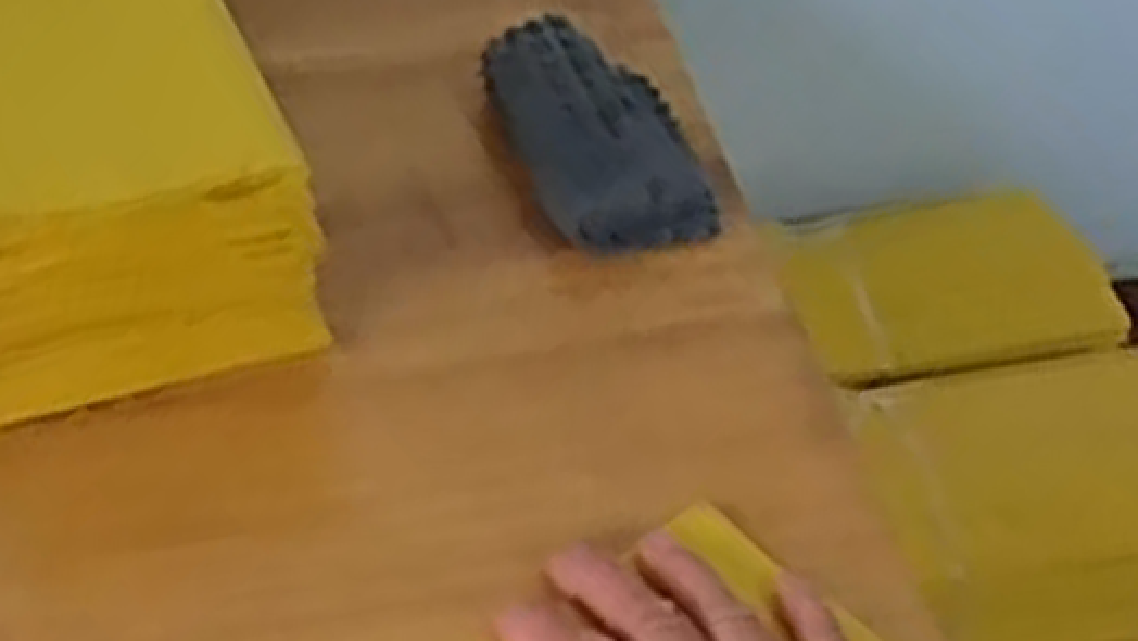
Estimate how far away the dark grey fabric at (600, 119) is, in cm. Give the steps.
Endpoints: (536, 15), (652, 249)
True size ≈ 10.2 cm
Size in the image = sqrt((652 - 536)^2 + (249 - 15)^2) = 261 px
Focal length ≈ 1640 px
Depth = focal length * true size / size in the image = 1640 * 10.2 / 261 = 64.1 cm
